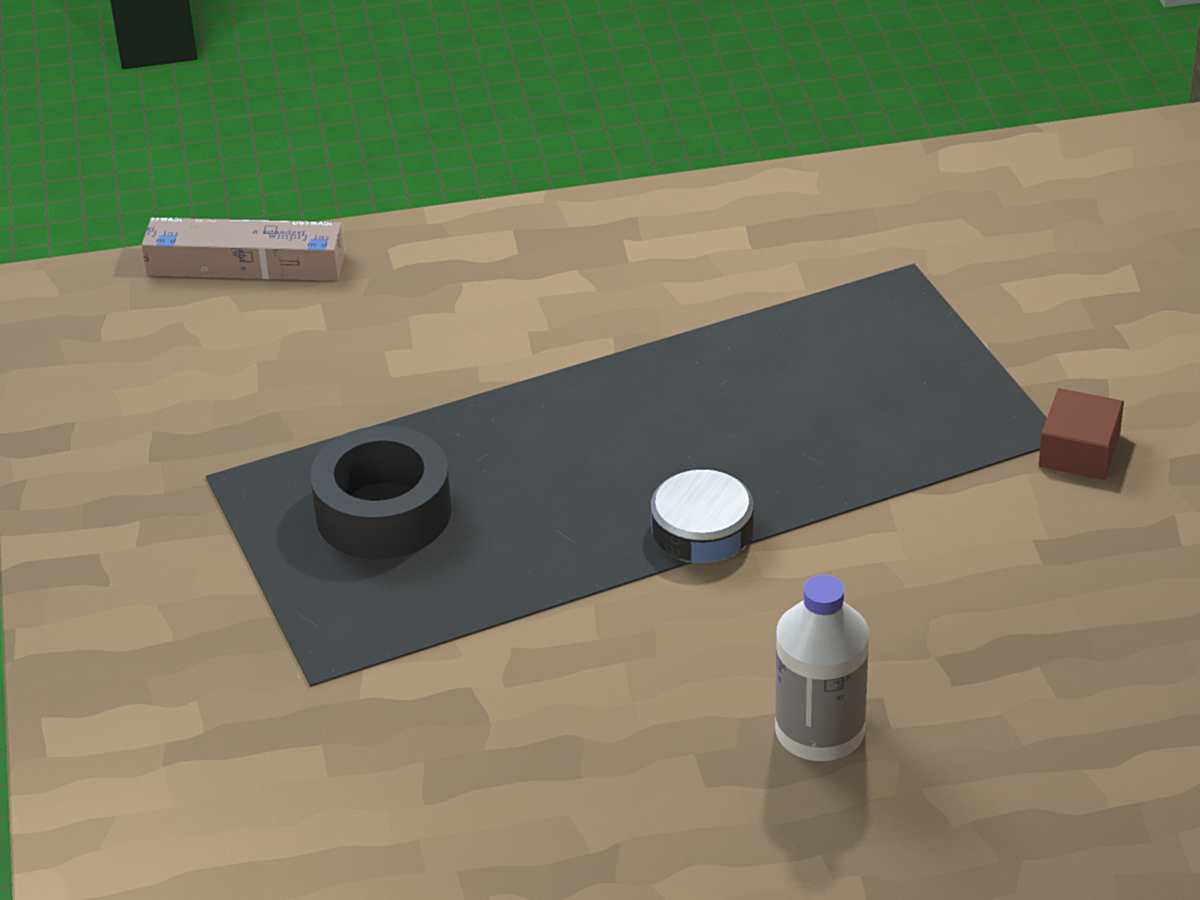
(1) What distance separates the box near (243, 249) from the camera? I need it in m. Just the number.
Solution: 2.66
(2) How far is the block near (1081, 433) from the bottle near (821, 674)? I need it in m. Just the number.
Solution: 0.41
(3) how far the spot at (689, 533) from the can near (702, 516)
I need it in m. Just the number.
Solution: 0.02
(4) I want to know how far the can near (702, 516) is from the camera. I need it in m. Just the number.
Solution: 2.36
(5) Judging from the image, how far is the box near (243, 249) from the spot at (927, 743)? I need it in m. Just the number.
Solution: 0.84
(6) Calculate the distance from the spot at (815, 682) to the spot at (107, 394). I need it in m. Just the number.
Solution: 0.76
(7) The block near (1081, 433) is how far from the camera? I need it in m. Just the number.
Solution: 2.42
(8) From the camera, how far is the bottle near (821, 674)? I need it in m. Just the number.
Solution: 2.14
